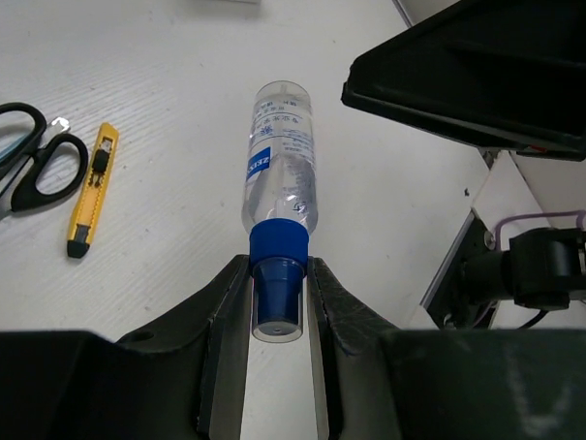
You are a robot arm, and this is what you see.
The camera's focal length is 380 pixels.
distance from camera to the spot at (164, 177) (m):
0.30
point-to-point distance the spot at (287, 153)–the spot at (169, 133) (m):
0.19
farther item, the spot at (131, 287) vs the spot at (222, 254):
spot at (222, 254)
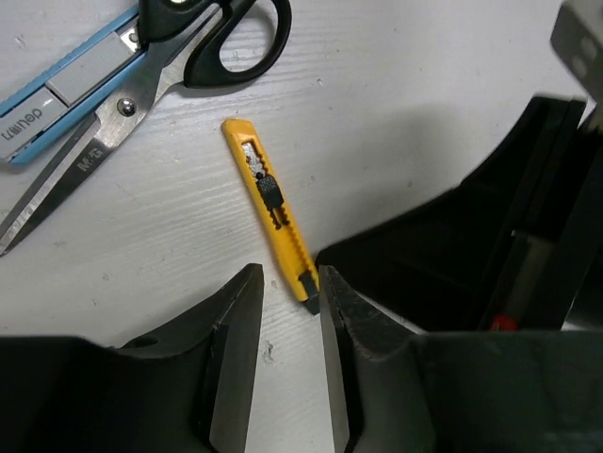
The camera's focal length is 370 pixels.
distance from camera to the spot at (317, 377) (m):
0.20
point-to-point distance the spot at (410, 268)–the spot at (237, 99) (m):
0.11
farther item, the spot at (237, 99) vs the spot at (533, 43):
spot at (533, 43)
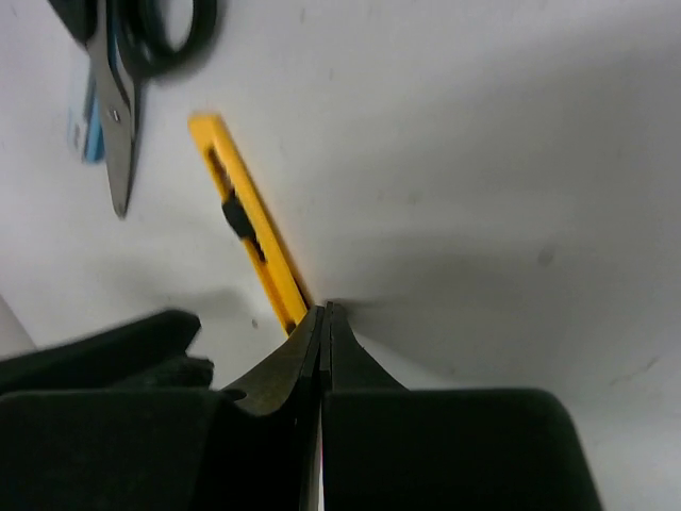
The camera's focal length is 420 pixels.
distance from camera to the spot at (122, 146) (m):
0.18
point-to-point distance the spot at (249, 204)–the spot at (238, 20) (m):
0.06
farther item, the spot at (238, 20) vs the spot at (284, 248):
spot at (284, 248)
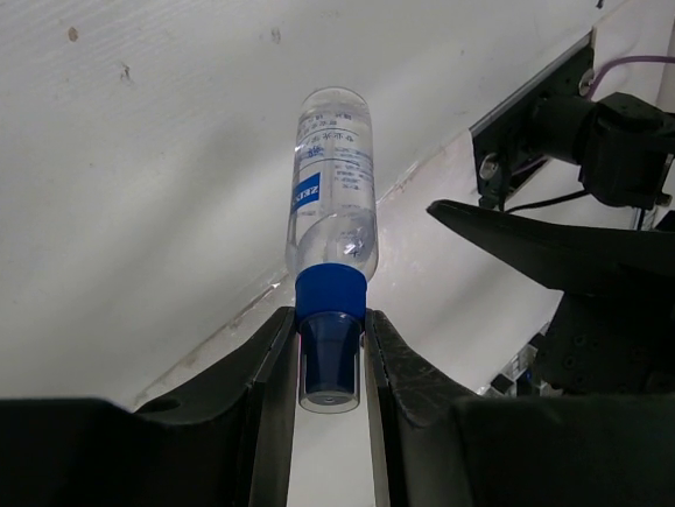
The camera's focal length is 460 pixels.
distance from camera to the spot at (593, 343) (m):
0.18
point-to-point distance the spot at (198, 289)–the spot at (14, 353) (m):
0.11
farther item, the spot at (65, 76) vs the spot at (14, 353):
spot at (14, 353)
